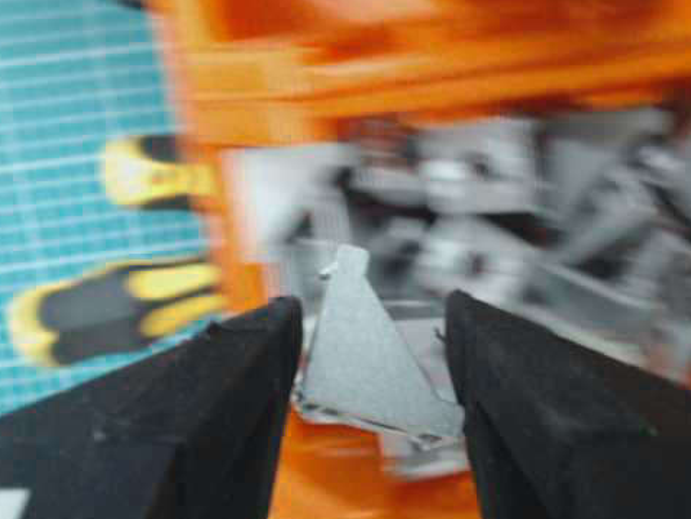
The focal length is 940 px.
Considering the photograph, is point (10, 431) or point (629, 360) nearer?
point (10, 431)

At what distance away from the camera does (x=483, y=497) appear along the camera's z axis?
0.410 feet

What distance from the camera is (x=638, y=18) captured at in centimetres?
19.2

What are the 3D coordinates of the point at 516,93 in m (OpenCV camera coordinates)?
(0.035, -0.034, 0.196)

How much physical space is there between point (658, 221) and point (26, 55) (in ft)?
1.07

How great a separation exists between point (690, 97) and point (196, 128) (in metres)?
0.12

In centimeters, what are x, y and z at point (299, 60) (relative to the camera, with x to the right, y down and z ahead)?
(-0.9, -4.0, 19.1)

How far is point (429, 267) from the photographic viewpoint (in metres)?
0.23

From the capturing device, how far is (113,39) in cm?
45.0

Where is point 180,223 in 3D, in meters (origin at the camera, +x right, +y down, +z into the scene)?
(-0.083, -0.018, 0.476)

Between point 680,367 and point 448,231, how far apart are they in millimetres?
74

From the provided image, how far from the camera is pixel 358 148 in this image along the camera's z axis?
219mm

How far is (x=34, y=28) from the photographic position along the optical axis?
0.45 m

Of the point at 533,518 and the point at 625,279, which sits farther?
the point at 625,279

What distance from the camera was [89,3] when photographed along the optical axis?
0.45 metres

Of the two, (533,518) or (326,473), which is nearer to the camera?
(533,518)

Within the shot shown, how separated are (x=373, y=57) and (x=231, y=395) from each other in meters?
0.11

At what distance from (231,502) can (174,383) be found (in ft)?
0.08

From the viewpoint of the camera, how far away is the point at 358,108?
0.19 m

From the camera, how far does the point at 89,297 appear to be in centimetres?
30.1

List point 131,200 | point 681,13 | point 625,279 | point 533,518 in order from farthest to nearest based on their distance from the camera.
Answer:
point 131,200
point 625,279
point 681,13
point 533,518

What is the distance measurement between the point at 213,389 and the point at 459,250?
13.1 cm

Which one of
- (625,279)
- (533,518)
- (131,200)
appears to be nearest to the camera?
(533,518)
